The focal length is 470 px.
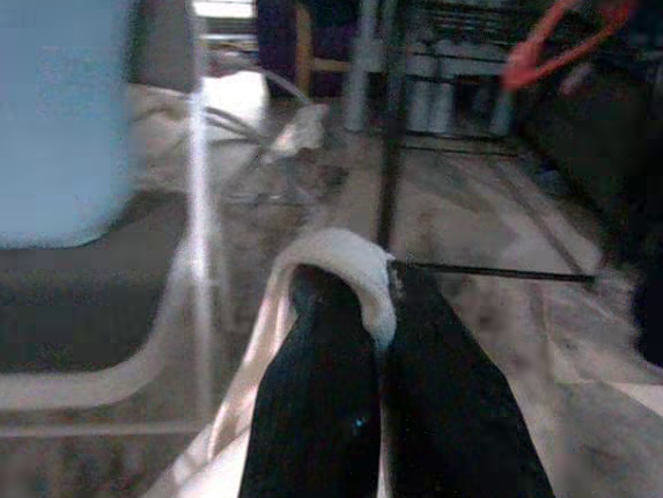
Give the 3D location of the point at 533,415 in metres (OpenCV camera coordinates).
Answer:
(0.372, 0.305, 0.856)

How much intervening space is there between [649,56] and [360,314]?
4.003ft

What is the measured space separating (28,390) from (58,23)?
0.34 m

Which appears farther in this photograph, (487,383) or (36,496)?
(36,496)

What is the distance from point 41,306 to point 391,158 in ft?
2.35

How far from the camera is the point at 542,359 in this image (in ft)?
3.15

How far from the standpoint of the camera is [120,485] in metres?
0.70

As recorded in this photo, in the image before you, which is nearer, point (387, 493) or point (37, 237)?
point (387, 493)

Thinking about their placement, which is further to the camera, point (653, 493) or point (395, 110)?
point (395, 110)

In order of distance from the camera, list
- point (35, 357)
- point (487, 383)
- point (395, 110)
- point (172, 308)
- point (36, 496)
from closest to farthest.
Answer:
1. point (487, 383)
2. point (35, 357)
3. point (172, 308)
4. point (36, 496)
5. point (395, 110)

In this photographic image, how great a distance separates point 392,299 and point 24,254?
57.0cm

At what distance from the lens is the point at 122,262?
539 millimetres

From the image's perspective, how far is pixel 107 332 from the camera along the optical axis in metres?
0.46

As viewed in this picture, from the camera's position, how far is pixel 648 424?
863mm

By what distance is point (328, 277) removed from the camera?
7.6cm

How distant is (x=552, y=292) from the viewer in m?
1.12

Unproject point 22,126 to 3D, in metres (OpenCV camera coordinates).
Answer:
(-0.311, -0.123, 0.475)

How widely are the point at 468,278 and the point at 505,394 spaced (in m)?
1.12

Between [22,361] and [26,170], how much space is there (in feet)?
0.66

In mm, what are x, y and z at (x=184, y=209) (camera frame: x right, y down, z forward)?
(-197, -54, 637)

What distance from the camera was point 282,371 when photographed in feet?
0.20

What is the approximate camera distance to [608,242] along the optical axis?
43.22 inches

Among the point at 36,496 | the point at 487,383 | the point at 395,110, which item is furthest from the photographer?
the point at 395,110
